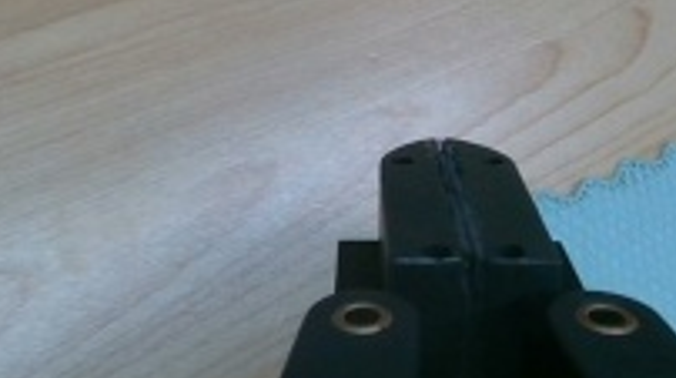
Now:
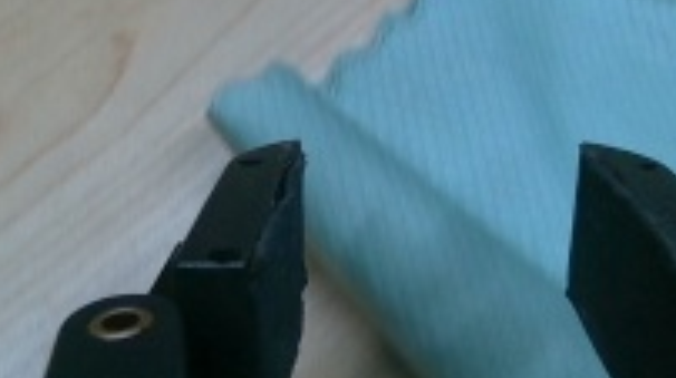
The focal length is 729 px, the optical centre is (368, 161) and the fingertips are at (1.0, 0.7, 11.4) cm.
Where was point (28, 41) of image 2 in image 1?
out of view
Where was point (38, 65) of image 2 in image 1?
[584, 13]
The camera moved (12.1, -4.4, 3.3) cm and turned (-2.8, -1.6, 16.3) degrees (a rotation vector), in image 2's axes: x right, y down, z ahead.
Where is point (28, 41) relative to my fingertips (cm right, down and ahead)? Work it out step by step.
Match in image 1: out of view, so can't triangulate
Estimated depth ~ 16.2 cm
Right of the camera = (x - centre x) * depth / focal length = (28 - 368) * 16.2 / 729 = -7.6 cm
Down from the camera = (y - centre y) * depth / focal length = (41 - 161) * 16.2 / 729 = -2.7 cm
Offset = (right, down, depth) - fingertips = (-7.6, -2.7, 16.2) - (1.0, 0.7, 11.4) = (-8.6, -3.4, 4.8) cm
Between the fingers? no
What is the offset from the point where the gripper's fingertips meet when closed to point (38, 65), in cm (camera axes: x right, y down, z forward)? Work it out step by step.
Match in image 1: (584, 13)
Lens distortion: small
With the camera's turn undone = (584, 13) rotated by (2.8, 1.6, -16.3) degrees = (552, -84)
Disparity in x = 552 - 38 = 514 px
Pixels from centre = 552 - 368 = 184 px
Depth = (focal length * move right - pixels from centre * move ahead) / disparity = (729 * 12.1 - 184 * 3.3) / 514 = (8820.9 - 607.2) / 514 = 8213.7 / 514 = 16.0 cm
Right of the camera = (x - centre x) * depth / focal length = (38 - 368) * 16.0 / 729 = -7.2 cm
Down from the camera = (y - centre y) * depth / focal length = (65 - 161) * 16.0 / 729 = -2.1 cm
Offset = (right, down, depth) - fingertips = (-7.2, -2.1, 16.0) - (1.0, 0.7, 11.4) = (-8.2, -2.8, 4.6) cm
Between the fingers? no
